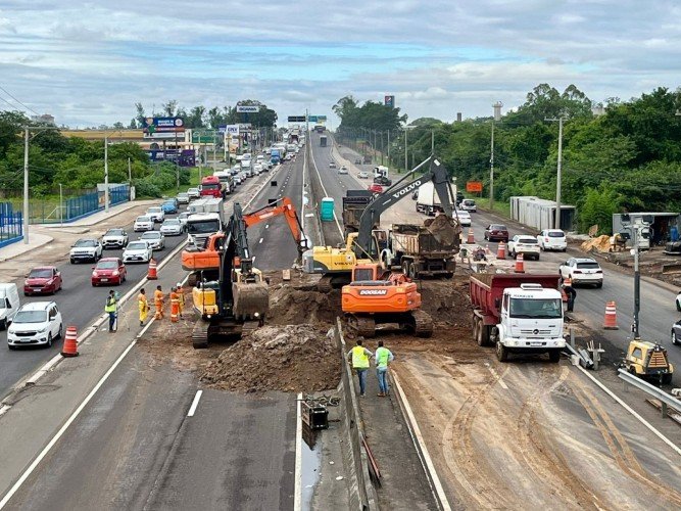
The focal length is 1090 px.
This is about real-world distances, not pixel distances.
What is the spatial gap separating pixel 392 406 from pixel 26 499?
9.87 metres

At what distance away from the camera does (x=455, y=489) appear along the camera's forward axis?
20544 mm

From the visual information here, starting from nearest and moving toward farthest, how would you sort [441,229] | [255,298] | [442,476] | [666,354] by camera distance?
[442,476] → [666,354] → [255,298] → [441,229]

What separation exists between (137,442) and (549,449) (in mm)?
9149

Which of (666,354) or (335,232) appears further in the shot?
(335,232)

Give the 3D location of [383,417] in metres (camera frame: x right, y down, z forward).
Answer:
(1.03, 3.88, 26.24)

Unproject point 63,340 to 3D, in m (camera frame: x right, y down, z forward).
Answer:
(-9.95, 3.07, 39.55)

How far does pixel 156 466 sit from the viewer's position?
22678mm

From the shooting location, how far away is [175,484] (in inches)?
841

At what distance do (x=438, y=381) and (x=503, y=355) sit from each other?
3.55 meters

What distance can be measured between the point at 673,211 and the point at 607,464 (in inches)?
2282

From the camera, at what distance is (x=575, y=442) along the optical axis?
24.0m

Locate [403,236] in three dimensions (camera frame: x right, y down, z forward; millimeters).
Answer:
(2969, -886, 51300)

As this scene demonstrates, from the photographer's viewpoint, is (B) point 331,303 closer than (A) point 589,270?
Yes

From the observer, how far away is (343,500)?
20.3 m

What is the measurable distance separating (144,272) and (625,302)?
26362 mm

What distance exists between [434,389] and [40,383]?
1148 cm

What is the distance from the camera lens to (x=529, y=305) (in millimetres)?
32751

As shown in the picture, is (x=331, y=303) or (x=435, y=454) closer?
(x=435, y=454)

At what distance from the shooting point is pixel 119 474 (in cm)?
2213

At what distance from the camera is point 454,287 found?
47.0m

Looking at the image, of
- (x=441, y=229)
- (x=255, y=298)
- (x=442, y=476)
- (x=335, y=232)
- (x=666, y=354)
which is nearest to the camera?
(x=442, y=476)

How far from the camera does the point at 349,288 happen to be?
121ft
